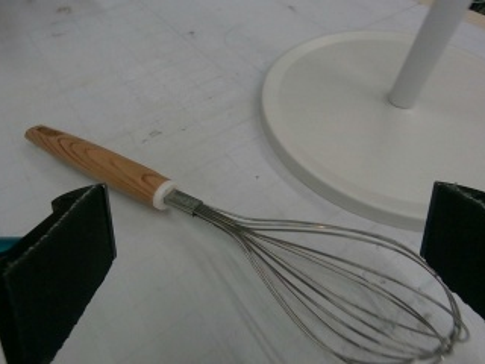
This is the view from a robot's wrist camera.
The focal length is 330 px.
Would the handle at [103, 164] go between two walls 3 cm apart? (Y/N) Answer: Y
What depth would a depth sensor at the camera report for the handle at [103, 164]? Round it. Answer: 19 cm
